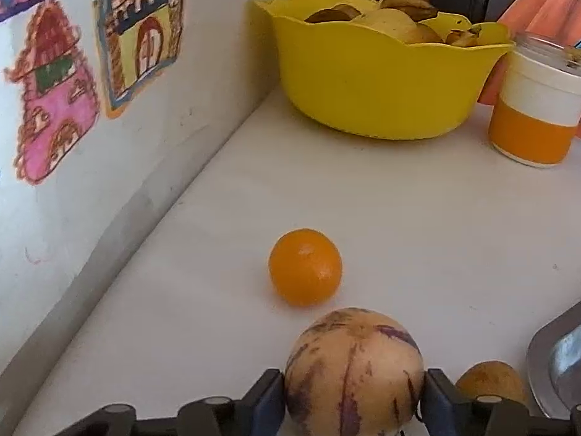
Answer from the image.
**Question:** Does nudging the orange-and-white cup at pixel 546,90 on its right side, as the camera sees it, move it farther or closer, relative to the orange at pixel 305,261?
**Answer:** closer

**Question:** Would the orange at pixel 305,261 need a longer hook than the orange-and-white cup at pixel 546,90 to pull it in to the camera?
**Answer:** no

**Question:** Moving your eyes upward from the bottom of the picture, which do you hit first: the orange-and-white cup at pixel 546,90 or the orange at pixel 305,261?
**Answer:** the orange

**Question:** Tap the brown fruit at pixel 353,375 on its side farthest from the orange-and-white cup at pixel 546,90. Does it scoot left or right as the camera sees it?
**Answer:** right

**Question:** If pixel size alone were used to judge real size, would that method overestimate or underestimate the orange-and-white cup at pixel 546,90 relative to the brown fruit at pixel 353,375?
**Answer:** underestimate

